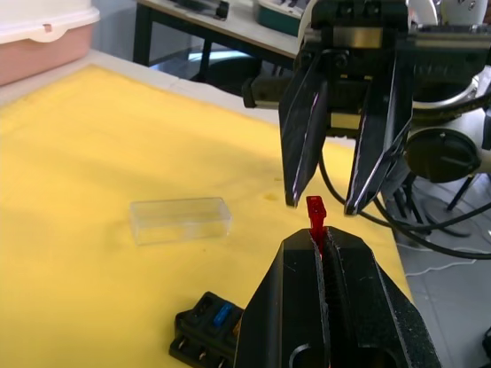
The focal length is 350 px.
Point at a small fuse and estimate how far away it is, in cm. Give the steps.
Location: (316, 214)
Edge pixels: (314, 196), (322, 248)
Span in the image = √((322 - 314)² + (248 - 196)²) = 53 px
Real span ≈ 1.5 cm
Distance from the camera = focal length · real span / span in the image = 350 · 1.5 / 53 = 9.9 cm
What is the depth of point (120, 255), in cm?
28.8
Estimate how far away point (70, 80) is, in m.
0.515
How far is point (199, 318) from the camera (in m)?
0.233
